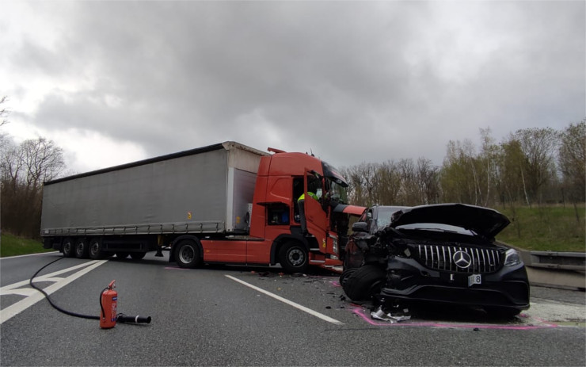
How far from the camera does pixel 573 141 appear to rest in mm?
24344

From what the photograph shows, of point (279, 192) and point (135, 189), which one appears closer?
point (279, 192)

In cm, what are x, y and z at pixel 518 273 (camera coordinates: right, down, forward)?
(308, 122, 460)

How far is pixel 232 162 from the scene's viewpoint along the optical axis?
10945mm

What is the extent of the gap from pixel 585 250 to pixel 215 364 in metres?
22.7

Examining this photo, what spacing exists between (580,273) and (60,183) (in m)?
22.2

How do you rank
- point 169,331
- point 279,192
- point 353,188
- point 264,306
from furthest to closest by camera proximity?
1. point 353,188
2. point 279,192
3. point 264,306
4. point 169,331

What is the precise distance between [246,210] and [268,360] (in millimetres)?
8311

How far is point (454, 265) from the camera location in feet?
15.2

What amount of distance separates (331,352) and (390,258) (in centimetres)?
196

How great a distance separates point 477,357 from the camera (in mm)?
3297

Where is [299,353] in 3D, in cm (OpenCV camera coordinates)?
(7, 171, 339)

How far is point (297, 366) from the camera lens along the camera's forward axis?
10.0ft

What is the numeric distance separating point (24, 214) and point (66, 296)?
40.2 meters

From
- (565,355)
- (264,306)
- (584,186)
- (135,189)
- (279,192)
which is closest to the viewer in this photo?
(565,355)

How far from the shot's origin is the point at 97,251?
15.8 m

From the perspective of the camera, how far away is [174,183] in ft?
40.5

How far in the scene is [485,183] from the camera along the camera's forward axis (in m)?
36.2

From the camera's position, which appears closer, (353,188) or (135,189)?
(135,189)

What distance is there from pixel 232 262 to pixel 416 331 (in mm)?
7581

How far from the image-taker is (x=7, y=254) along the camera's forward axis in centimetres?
2328

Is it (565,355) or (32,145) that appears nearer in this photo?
(565,355)

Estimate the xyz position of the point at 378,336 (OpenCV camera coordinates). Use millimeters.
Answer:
(1009, 1795, 3951)
